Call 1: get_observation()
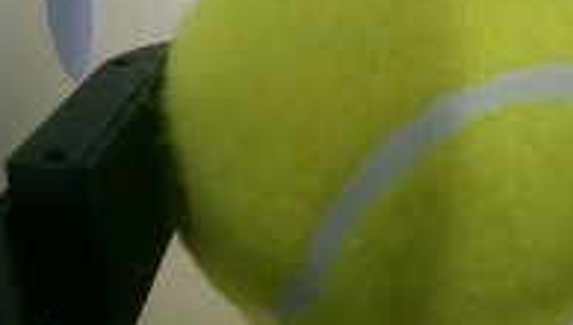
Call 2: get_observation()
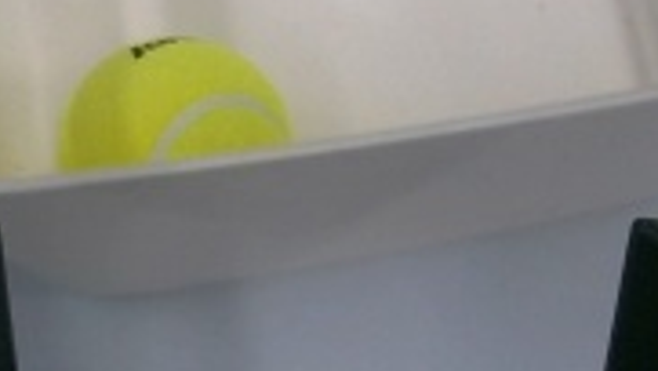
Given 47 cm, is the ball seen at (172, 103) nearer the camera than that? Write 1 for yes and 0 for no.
1
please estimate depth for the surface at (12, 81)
About 25.8 cm
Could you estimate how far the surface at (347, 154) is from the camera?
About 12.2 cm
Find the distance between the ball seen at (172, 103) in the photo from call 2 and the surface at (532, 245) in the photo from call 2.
About 14.1 cm
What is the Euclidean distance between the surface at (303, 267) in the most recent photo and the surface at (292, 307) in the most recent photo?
About 1.4 cm
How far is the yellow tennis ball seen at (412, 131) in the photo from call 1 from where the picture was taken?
About 6.2 cm
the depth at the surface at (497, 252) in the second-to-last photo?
About 6.7 cm
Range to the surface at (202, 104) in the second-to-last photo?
About 7.3 cm
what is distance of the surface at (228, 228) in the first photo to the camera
About 7.2 cm
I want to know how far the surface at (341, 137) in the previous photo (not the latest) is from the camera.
About 6.4 cm
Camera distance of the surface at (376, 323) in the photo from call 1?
About 7.0 cm
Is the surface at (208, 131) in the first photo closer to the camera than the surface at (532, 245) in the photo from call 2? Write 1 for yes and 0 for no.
1
